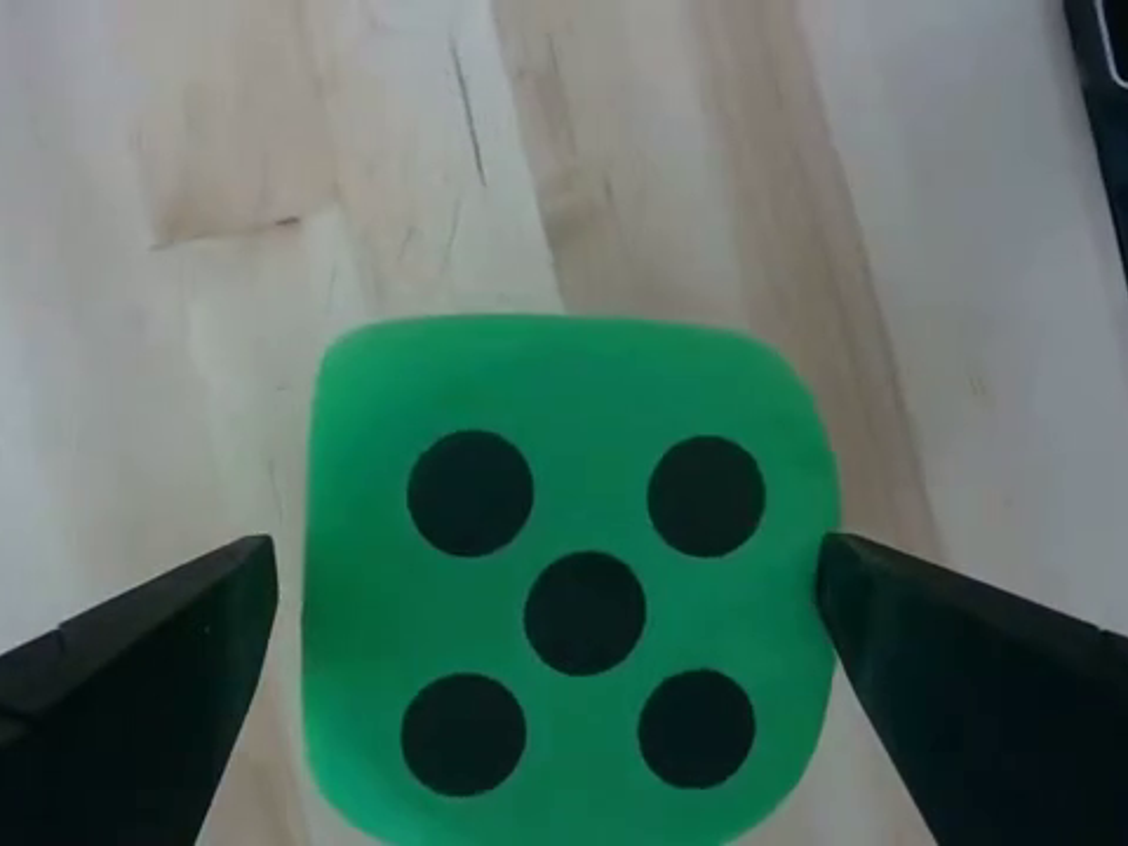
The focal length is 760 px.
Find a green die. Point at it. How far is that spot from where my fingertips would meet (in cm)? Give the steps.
Where the fingertips would meet: at (551, 563), depth ≈ 11.0 cm
Green die: at (576, 506), depth ≈ 10.4 cm
Forward = object depth − fingertip depth = 10.4 − 11.0 = -0.6 cm
Right of the fingertips ≈ 0.3 cm
Down from the fingertips ≈ -0.9 cm
Straight-line distance = √(forward² + right² + down²) = √((-0.6)² + 0.3² + (-0.9)²) = 1.1 cm
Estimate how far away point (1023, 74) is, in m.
0.183
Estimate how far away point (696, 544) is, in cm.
10.6
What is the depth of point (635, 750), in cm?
10.5
